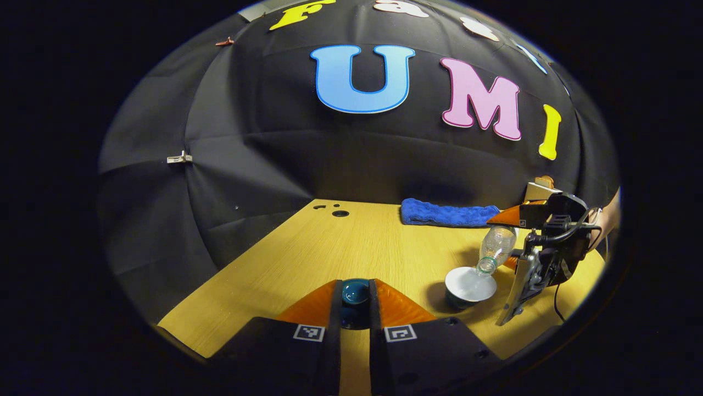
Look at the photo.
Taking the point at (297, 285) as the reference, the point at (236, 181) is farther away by 324 mm.
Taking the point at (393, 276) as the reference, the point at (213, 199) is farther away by 247 mm.
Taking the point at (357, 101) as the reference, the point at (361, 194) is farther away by 187 mm.
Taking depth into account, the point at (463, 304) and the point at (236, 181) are 747 mm apart.
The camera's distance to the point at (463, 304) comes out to 155 mm.
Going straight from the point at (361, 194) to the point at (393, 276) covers 412 mm.
